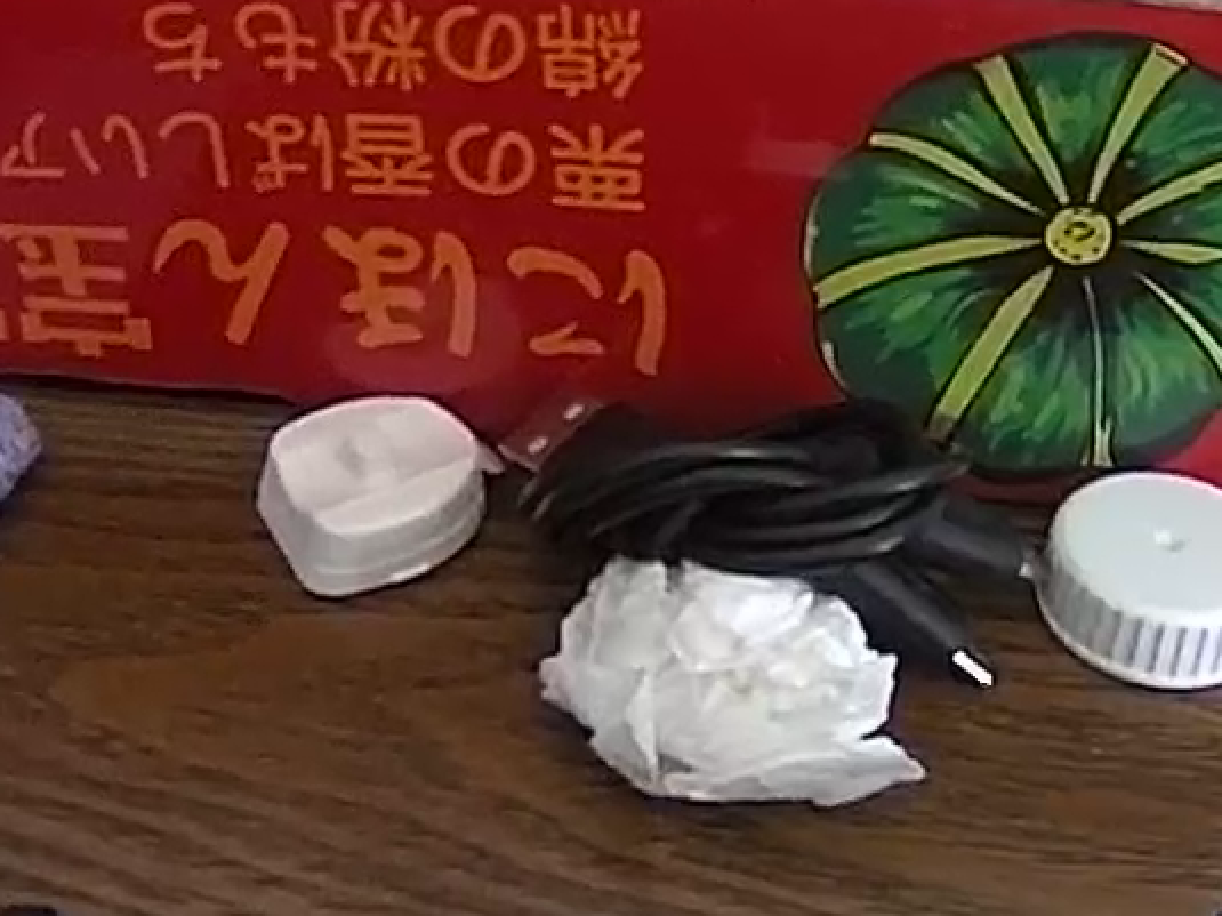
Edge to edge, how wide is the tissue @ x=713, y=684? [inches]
roughly 0.9 inches

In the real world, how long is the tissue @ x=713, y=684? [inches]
roughly 1.4 inches

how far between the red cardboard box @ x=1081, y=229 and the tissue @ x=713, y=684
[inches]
roughly 2.6 inches

